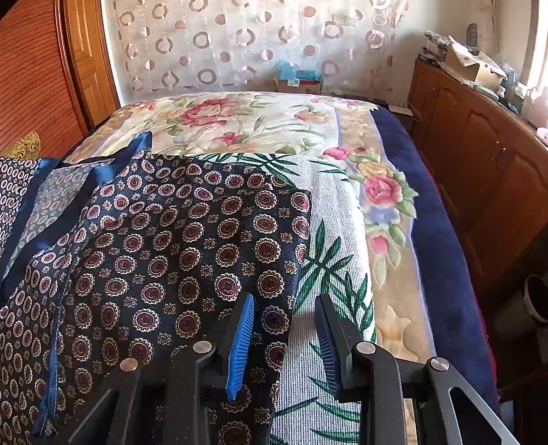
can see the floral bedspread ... yes
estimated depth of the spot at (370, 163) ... 67cm
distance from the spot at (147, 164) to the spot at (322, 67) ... 169cm
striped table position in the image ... not in frame
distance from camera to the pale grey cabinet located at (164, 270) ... not in the image
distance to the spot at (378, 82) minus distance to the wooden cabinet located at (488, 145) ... 71cm
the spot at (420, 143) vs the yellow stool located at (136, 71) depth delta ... not visible
